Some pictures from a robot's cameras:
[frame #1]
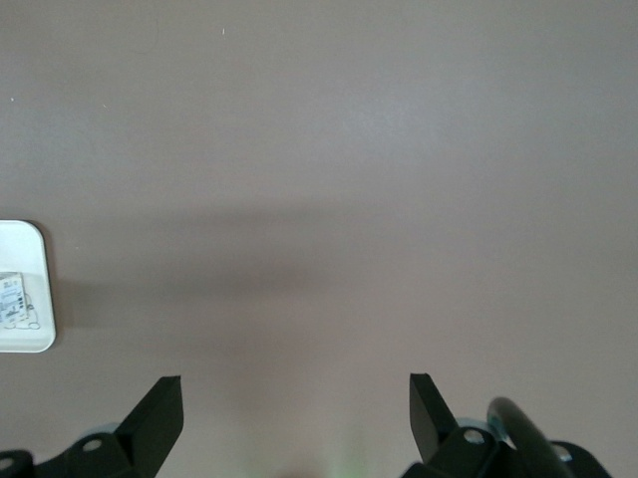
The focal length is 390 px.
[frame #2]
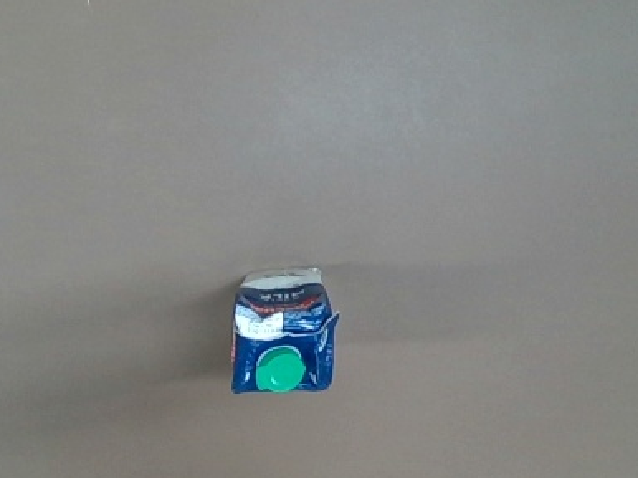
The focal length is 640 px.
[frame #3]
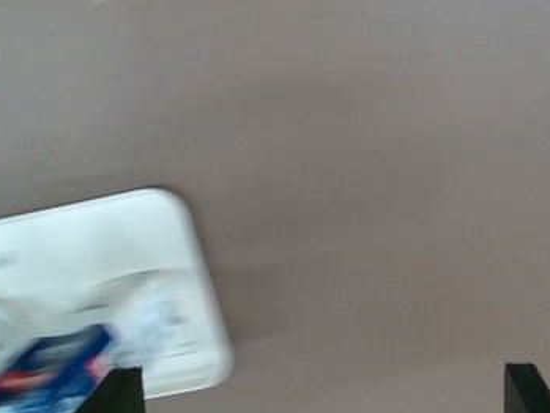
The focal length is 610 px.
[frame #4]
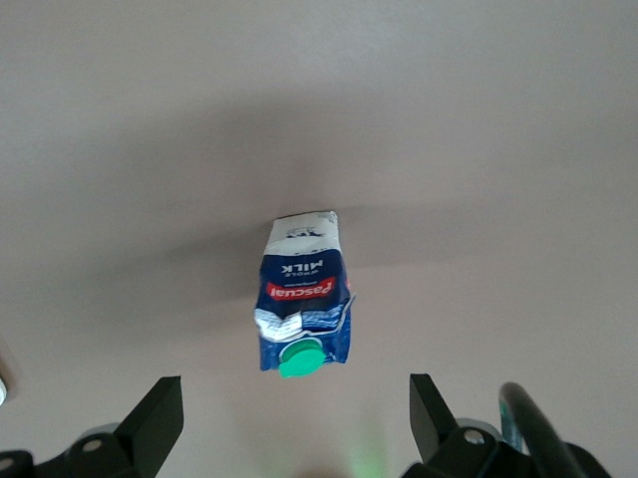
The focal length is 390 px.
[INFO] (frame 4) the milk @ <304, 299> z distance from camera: 28.8 cm
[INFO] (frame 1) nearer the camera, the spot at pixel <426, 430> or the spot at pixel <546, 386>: the spot at pixel <426, 430>
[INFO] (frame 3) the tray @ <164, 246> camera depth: 62.7 cm
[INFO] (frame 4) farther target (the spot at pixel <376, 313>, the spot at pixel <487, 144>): the spot at pixel <376, 313>
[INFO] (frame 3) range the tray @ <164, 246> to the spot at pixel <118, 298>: 6.3 cm
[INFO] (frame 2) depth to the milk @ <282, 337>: 43.6 cm
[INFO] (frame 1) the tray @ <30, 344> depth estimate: 63.1 cm
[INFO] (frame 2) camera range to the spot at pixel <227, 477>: 65.0 cm
